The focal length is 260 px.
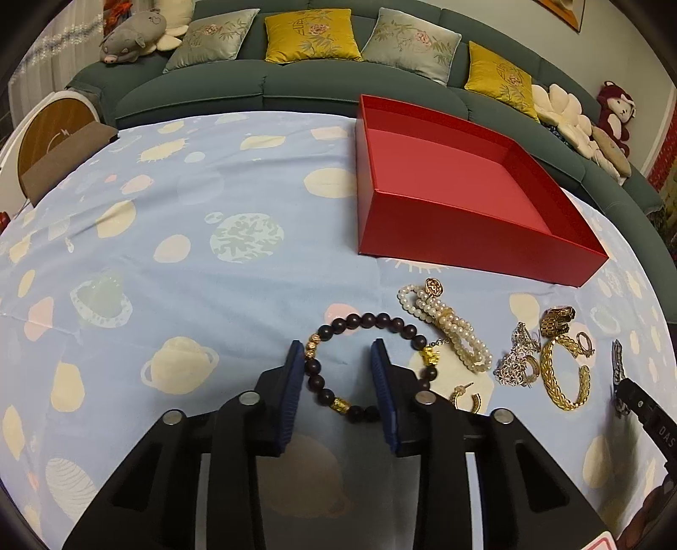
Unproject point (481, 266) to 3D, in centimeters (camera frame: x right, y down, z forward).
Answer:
(10.2, -1.3, 17.0)

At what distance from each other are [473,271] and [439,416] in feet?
0.44

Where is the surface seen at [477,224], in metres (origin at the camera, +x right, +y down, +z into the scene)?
(0.082, -0.036, 0.139)

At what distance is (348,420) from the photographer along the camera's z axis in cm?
10.8

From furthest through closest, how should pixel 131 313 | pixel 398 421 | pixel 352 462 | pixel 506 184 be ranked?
1. pixel 506 184
2. pixel 131 313
3. pixel 352 462
4. pixel 398 421

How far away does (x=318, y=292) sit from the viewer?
0.15 metres

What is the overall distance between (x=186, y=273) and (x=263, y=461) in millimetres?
117

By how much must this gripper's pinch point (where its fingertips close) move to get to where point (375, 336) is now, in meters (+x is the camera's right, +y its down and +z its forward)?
(0.019, -0.007, 0.005)

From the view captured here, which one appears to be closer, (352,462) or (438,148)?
(352,462)

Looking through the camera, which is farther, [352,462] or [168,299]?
[168,299]

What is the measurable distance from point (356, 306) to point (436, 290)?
5.0 cm

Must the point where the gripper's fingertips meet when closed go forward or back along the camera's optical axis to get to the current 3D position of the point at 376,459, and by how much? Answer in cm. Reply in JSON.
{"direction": "back", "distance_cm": 3.2}

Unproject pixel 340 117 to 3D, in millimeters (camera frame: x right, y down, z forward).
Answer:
(0, -239, 321)

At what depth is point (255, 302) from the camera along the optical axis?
0.14 meters

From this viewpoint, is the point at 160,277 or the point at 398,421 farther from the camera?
the point at 160,277

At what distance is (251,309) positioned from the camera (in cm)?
13.6

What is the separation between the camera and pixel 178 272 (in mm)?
144

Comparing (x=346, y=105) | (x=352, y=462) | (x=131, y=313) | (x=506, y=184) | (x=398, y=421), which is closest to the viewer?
(x=398, y=421)

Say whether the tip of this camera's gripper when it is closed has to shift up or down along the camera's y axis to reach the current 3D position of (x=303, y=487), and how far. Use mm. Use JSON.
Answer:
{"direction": "down", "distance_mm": 52}

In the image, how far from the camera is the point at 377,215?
0.14 m

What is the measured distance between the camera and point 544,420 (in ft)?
0.36

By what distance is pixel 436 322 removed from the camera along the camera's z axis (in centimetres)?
14.0

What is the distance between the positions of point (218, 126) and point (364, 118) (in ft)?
0.69

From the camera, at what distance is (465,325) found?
12.9 cm

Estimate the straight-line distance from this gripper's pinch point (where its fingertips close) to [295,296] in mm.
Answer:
40

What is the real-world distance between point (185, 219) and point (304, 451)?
0.17 meters

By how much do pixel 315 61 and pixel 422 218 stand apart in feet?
3.40
